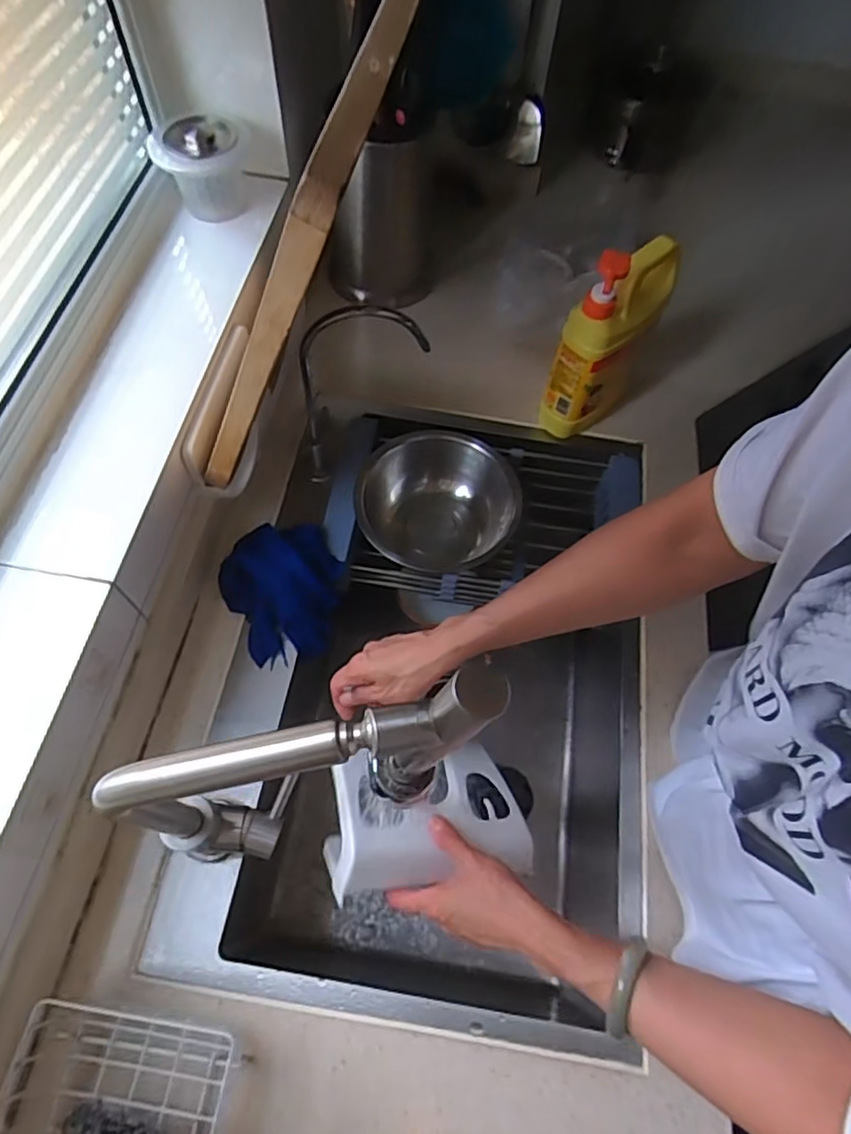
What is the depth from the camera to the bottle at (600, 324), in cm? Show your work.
Edges: (661, 235), (556, 438)
True size across the view ≈ 27.4 cm
Size in the image = √((661 − 556)² + (438 − 235)²) = 229 px
Focal length ≈ 620 px
Distance from the camera = focal length × true size ÷ size in the image = 620 × 27.4 ÷ 229 = 74.2 cm
